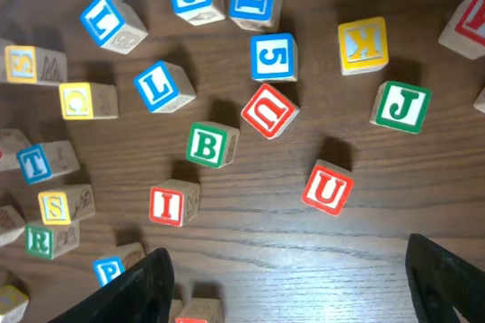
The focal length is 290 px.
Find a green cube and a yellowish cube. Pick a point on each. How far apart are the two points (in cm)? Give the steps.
Green cube: at (403, 99), depth ≈ 19.2 cm
Yellowish cube: at (364, 48), depth ≈ 19.2 cm
Offset in the image plane ≈ 4.3 cm
Depth offset = 19.2 − 19.2 = 0.0 cm
Total distance = √(offset in the image plane² + depth offset²) = √(4.3² + 0.0²) = 4.3 cm
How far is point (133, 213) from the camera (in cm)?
27.9
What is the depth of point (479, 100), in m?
0.205
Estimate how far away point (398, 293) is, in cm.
24.3
